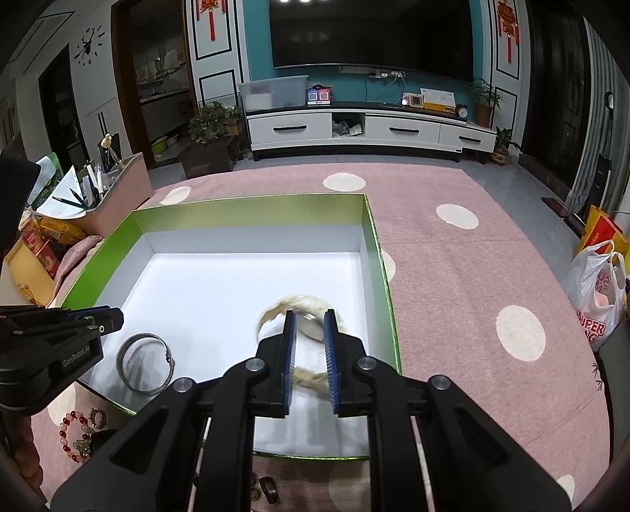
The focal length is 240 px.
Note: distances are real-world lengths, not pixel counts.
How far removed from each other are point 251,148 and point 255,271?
5.752 feet

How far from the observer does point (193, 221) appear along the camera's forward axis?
0.243 m

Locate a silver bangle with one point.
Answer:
(145, 364)

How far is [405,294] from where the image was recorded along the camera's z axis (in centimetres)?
21.8

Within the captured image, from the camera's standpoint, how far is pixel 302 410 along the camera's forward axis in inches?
5.71

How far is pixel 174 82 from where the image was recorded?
2632 mm

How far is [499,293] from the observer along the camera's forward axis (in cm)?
20.3

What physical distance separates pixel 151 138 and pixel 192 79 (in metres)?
1.284

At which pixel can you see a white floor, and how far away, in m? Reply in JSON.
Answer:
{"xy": [230, 289], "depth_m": 0.233}

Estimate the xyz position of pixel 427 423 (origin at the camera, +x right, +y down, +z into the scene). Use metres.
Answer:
(0.036, 0.052, 0.056)

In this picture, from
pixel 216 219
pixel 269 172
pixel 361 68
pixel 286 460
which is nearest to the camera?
pixel 286 460

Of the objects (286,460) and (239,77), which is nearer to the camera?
(286,460)

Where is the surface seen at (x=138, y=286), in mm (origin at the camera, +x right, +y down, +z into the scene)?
(-211, 38, 239)

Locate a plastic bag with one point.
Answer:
[599, 299]

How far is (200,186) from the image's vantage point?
0.432 metres

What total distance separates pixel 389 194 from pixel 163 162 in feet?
8.731

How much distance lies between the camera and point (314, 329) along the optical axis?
0.185 m

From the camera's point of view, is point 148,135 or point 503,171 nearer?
point 503,171

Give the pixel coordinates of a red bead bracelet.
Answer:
[73,435]

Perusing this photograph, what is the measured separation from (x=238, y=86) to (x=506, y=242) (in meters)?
1.770

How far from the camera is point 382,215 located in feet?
1.041

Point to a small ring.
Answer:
(97,418)

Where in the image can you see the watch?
(293, 305)
